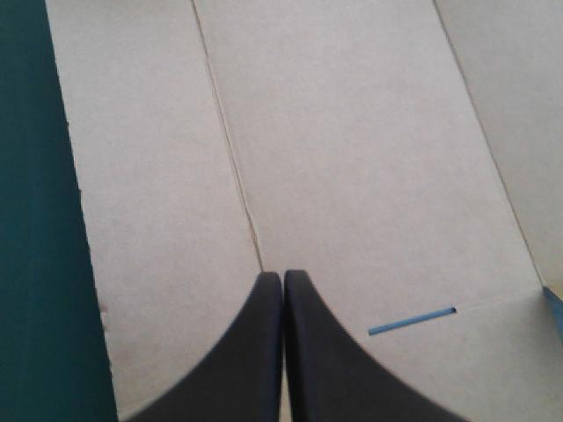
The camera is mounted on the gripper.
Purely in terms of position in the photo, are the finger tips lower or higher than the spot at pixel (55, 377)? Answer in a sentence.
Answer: In the photo, the finger tips appear higher than the spot at pixel (55, 377).
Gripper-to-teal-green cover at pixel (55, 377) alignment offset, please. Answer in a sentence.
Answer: Along its own axes, the gripper should go toward the teal-green cover at pixel (55, 377) by 0.140 m left and 0.136 m down.
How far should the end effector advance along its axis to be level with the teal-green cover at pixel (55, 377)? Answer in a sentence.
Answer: The fingertips would draw even with the teal-green cover at pixel (55, 377) after a forward move of 0.116 m.
